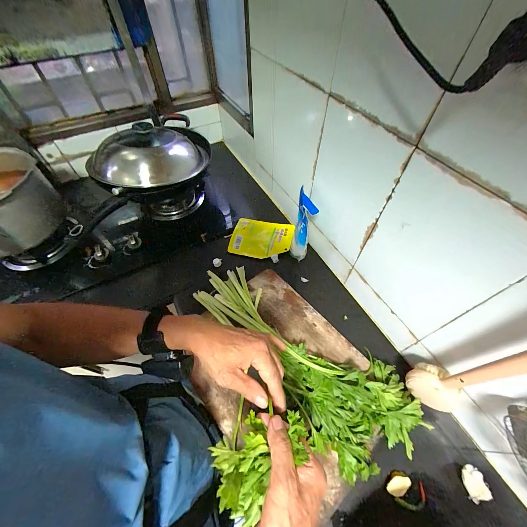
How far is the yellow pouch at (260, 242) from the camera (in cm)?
71.6
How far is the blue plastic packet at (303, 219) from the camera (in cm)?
61.0
